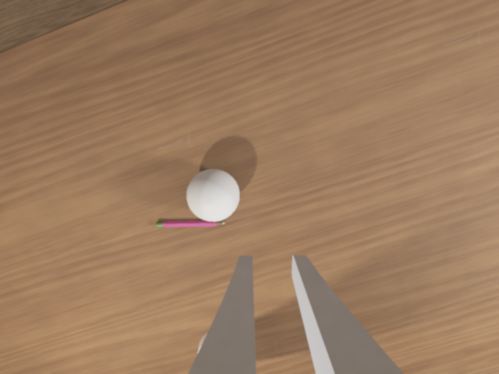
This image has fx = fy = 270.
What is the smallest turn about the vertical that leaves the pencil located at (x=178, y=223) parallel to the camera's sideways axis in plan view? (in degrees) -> 0
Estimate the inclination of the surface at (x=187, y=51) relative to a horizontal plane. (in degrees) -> 0
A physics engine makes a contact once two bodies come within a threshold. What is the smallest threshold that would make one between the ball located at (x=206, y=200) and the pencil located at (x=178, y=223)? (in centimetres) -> 2.4
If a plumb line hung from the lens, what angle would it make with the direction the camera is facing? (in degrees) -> 18
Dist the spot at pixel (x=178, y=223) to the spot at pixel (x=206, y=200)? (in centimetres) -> 9.5
